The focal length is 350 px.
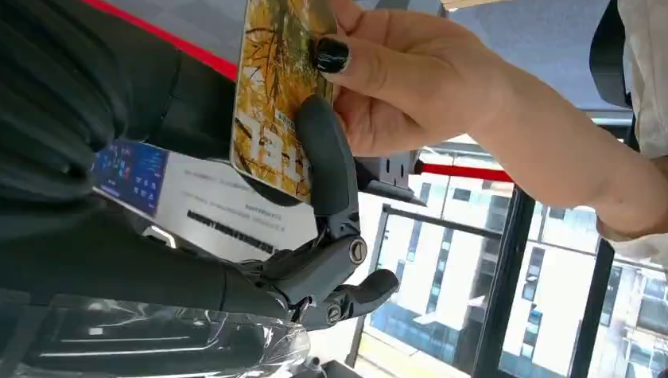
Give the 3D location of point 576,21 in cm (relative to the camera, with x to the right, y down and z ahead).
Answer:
(117.7, -81.3, 165.3)

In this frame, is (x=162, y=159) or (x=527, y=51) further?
(x=162, y=159)

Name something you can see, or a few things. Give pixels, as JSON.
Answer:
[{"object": "card", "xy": [279, 94]}]

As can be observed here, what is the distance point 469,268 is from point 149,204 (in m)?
4.47

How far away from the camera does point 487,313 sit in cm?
302.4

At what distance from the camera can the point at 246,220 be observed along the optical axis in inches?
145.57

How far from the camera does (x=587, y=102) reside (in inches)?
95.85

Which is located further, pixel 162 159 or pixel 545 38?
pixel 162 159

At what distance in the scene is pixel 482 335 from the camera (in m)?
3.01

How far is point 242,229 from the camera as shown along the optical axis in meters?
3.69

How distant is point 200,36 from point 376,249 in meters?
2.78

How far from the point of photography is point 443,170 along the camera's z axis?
141.1 cm

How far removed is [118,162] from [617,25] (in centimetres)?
710.8

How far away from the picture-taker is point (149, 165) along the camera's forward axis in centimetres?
537.9

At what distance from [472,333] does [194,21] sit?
12.137 ft

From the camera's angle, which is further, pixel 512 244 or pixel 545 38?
pixel 512 244

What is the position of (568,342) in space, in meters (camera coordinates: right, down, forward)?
(1.929, 1.262, 2.785)

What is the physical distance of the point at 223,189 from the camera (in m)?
4.06
